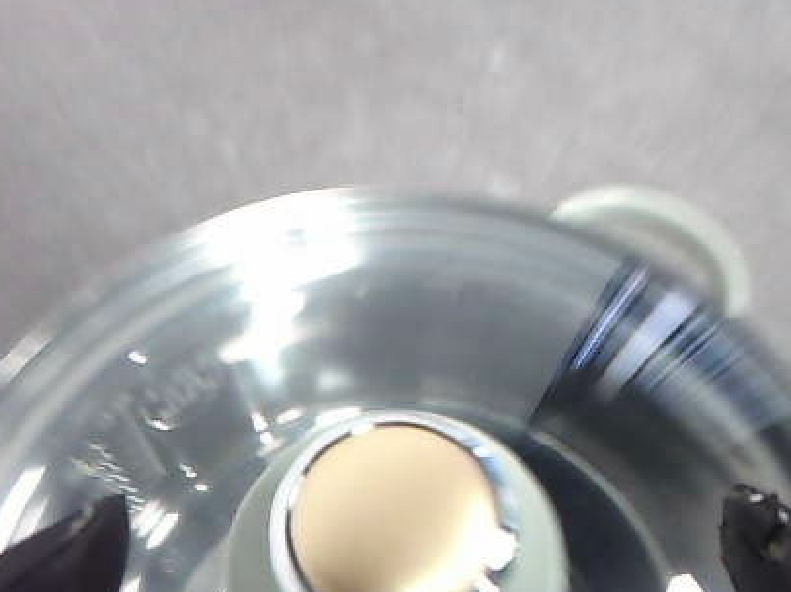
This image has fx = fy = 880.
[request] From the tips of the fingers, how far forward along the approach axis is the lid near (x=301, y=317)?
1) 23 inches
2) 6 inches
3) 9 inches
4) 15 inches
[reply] 2) 6 inches
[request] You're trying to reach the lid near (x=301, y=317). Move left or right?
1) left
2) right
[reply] 1) left
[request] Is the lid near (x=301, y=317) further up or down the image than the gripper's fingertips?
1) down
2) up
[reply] 2) up
